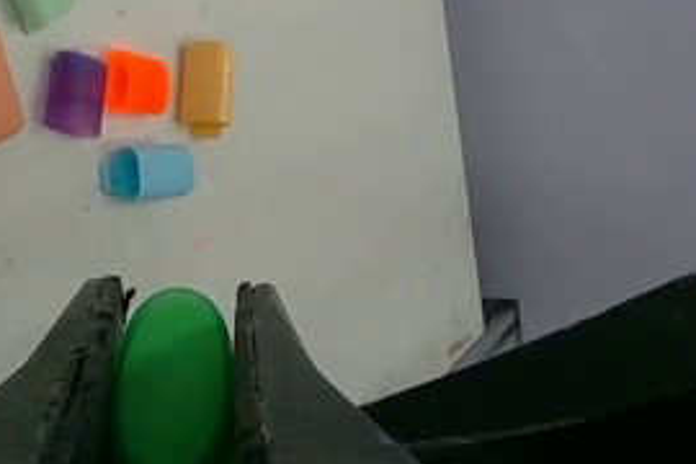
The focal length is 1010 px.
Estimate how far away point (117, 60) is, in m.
0.43
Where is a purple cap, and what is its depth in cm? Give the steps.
Pixel: (76, 86)
Opposite edges: (72, 134), (80, 52)
Span in pixels = √((80 - 72)² + (134 - 52)²) = 82 px
Real span ≈ 3.3 cm
Distance from the camera = focal length × real span / span in pixels = 1010 × 3.3 / 82 = 40.6 cm
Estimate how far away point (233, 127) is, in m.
0.51
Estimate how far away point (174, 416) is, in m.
0.12
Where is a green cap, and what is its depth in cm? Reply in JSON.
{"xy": [174, 364], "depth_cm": 12.0}
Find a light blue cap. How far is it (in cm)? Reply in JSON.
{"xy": [158, 171], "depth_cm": 43.4}
